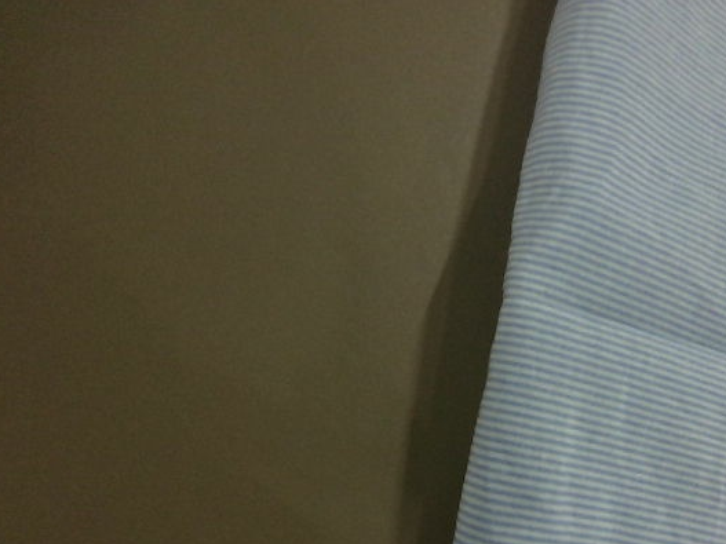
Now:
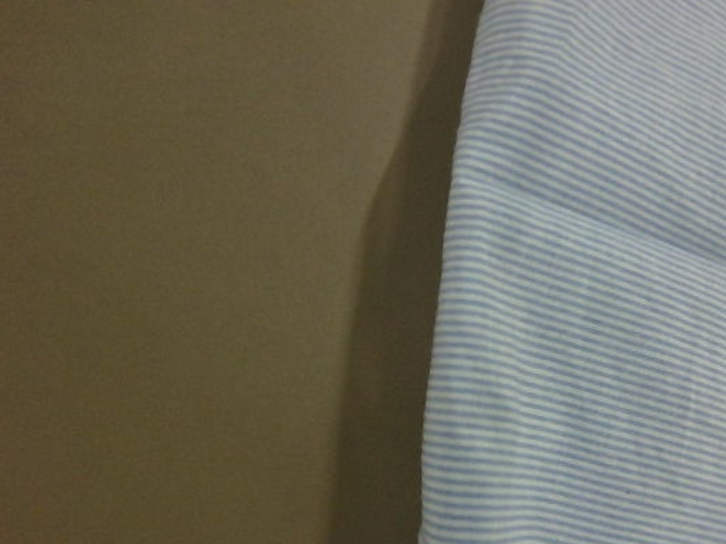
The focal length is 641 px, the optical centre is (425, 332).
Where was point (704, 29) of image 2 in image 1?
out of view
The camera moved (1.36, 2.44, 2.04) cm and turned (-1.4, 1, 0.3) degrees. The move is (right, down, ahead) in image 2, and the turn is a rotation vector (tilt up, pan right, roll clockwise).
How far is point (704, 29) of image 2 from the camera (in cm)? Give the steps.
Match in image 1: out of view, so can't triangulate
Depth by eye ≈ 19.5 cm
